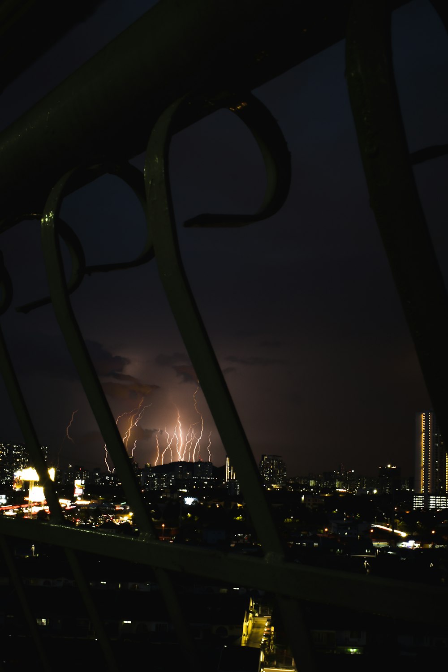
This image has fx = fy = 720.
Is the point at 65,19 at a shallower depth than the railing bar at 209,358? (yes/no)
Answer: no
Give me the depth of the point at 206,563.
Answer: 62.6 cm
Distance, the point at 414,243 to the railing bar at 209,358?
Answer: 21.3 cm
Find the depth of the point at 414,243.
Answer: 49.8 cm
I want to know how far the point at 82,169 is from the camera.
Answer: 81.6 cm
